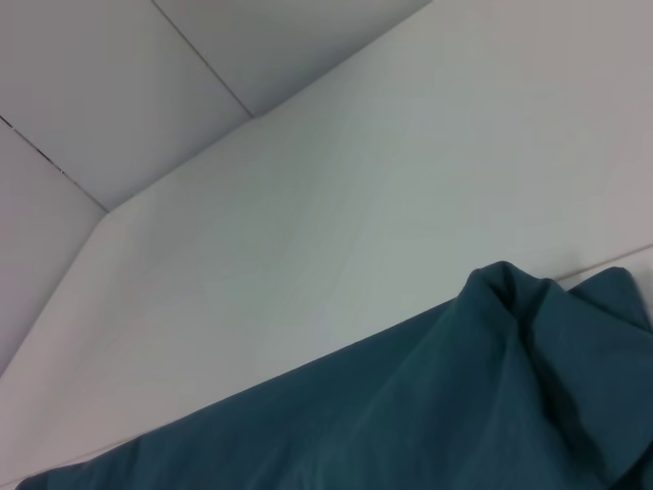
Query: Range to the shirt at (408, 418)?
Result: 31.7 centimeters
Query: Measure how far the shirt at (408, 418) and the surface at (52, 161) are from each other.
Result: 103.6 centimeters
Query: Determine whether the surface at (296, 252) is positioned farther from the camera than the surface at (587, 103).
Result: Yes
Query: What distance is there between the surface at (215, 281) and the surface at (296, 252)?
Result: 12.4 centimeters
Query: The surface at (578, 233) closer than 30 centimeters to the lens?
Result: No
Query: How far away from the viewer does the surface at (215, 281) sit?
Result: 67.0 centimeters
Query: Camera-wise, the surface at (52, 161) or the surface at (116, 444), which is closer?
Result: The surface at (116, 444)
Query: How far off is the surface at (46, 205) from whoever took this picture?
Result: 113.1 centimeters
